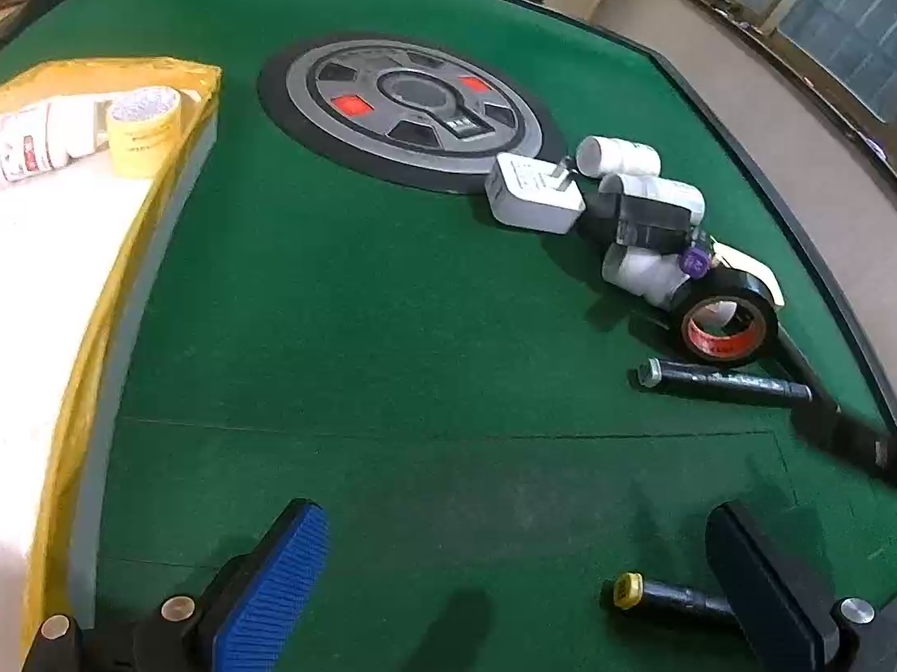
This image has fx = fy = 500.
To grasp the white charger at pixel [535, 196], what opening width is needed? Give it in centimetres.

5.6 cm

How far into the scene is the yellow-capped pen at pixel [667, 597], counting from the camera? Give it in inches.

6.7 in

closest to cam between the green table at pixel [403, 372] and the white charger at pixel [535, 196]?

the green table

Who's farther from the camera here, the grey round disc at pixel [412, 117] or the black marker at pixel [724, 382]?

the grey round disc

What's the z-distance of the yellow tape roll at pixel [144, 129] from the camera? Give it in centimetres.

15.8 cm

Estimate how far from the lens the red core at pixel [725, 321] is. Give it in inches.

10.5 in

